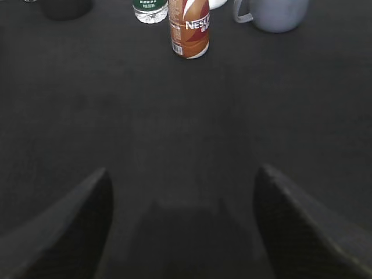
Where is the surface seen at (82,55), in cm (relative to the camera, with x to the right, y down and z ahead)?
(-15.1, -10.5, 41.4)

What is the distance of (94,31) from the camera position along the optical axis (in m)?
0.451

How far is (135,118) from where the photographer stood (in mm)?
337

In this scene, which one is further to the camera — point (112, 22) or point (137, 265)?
point (112, 22)

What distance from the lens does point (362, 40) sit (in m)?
0.390

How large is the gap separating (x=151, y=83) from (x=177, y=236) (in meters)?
0.197

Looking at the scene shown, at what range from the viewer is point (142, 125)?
1.082 ft

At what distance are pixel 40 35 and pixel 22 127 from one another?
0.183 m

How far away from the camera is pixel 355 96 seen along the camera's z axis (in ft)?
1.096

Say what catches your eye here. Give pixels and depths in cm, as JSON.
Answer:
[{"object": "coffee bottle", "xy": [189, 28], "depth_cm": 36.4}]

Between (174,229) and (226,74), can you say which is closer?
(174,229)

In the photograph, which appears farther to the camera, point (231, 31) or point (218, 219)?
point (231, 31)

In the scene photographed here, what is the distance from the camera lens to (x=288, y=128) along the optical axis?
1.030ft

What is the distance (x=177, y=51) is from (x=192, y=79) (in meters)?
0.057

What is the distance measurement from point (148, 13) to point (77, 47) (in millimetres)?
121

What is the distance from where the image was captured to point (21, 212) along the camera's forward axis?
0.912 ft

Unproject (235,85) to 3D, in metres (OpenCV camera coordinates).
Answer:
(0.060, -0.055, 0.359)

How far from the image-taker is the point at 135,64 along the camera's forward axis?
1.299 feet
